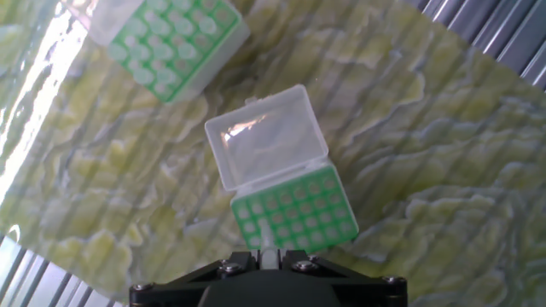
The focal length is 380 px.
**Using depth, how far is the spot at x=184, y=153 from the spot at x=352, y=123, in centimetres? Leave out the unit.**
24.5

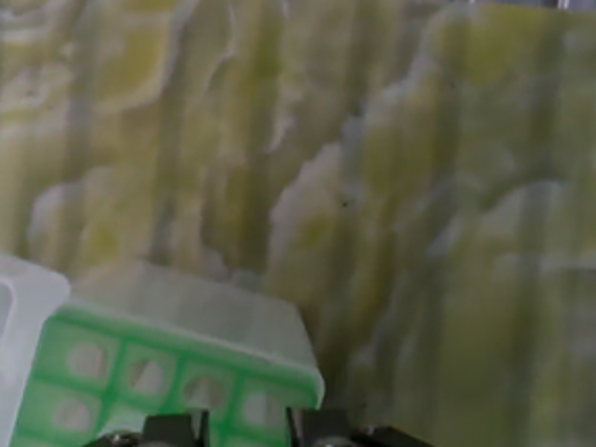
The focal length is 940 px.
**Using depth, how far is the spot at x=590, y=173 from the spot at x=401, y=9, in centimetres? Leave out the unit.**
10.7

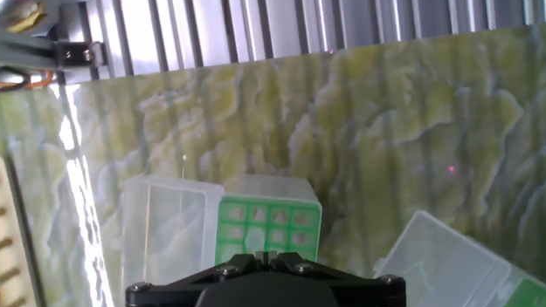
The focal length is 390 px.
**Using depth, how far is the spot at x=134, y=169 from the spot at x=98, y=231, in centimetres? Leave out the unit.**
8.7

